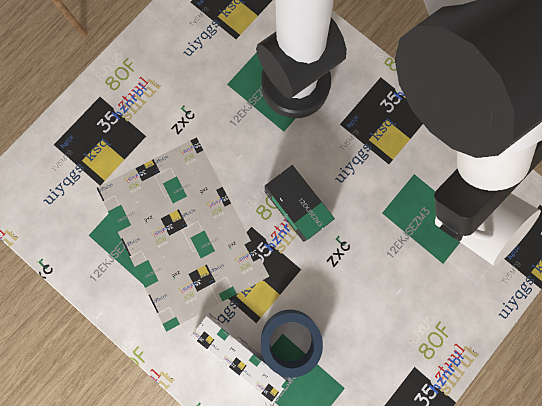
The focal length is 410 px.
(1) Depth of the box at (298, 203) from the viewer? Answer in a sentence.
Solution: The distance from the camera to the box at (298, 203) is 702mm.
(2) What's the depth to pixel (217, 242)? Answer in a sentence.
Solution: In this image, the depth of pixel (217, 242) is roughly 765mm.
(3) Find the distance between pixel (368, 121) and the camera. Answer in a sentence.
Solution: Seen from the camera, pixel (368, 121) lies at a depth of 799mm.
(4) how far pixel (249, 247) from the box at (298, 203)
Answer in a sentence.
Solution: Measured in 3D, the distance from pixel (249, 247) to the box at (298, 203) is 134mm.
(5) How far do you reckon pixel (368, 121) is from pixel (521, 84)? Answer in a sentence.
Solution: The actual distance between pixel (368, 121) and pixel (521, 84) is close to 581mm.
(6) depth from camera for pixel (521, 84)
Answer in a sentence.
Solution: From the viewpoint of this photo, pixel (521, 84) is 227mm away.
